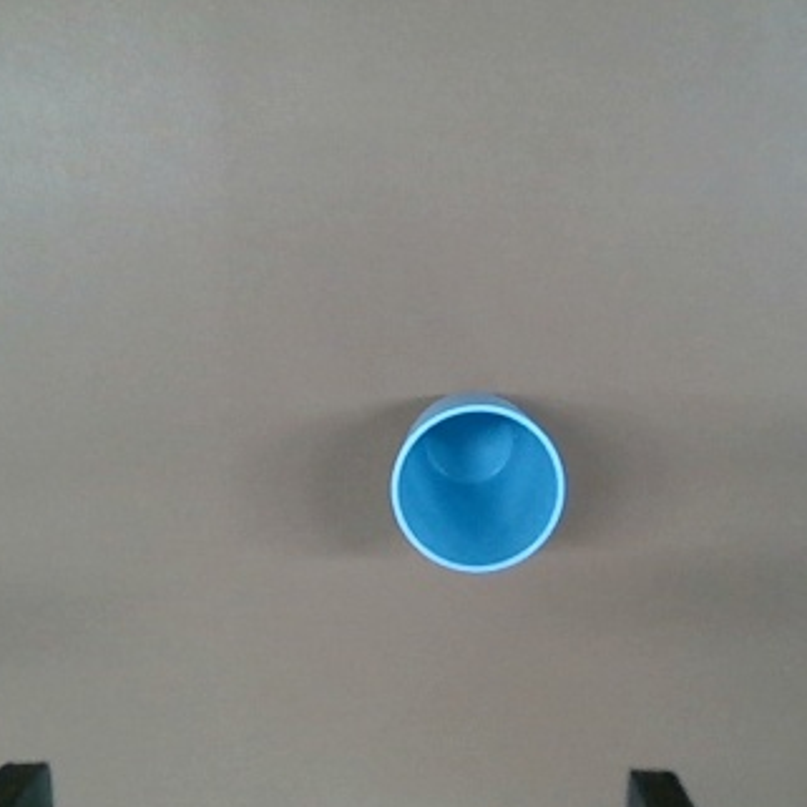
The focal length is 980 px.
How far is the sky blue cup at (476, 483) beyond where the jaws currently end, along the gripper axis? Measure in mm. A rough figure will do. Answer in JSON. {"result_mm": 384}
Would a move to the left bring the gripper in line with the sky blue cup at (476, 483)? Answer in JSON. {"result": false}
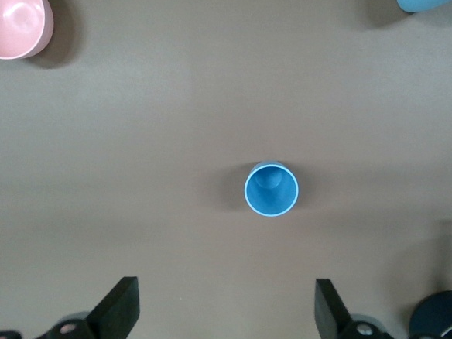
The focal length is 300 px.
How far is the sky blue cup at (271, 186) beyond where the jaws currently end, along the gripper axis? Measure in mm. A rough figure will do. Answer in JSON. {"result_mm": 380}
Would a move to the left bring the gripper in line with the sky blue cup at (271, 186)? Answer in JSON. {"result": false}
